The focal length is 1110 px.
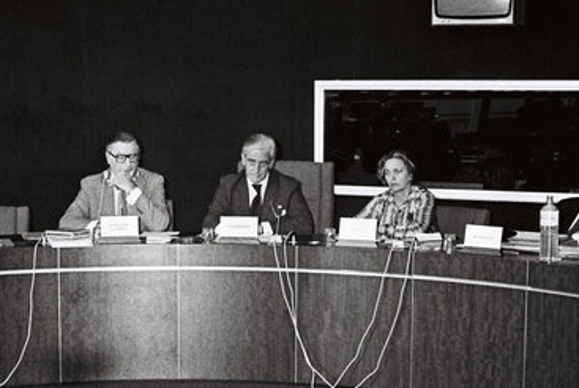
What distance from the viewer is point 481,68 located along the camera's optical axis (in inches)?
286

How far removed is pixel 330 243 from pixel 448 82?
2026mm

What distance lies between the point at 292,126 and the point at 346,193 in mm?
582

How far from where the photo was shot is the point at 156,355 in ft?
19.3

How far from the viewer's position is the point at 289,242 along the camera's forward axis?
581 centimetres

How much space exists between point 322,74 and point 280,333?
2311 mm

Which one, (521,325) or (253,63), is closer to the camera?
(521,325)

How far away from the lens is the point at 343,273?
225 inches

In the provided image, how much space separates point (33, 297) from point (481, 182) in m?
3.13

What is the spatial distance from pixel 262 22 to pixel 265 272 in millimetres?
2344

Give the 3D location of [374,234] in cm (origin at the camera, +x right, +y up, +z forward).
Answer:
(44, -21, 579)

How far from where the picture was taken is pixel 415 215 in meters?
6.07

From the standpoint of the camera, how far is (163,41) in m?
7.53

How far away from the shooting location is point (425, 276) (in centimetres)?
554

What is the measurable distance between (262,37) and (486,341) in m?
3.01

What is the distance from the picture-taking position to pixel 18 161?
7452mm

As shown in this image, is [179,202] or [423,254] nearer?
[423,254]

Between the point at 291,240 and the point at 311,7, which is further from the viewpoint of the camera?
the point at 311,7

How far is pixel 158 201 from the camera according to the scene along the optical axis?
20.7ft

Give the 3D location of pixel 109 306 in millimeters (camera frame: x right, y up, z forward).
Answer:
(-951, -596, 5808)

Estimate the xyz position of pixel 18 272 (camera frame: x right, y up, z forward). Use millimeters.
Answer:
(-1398, -402, 5654)
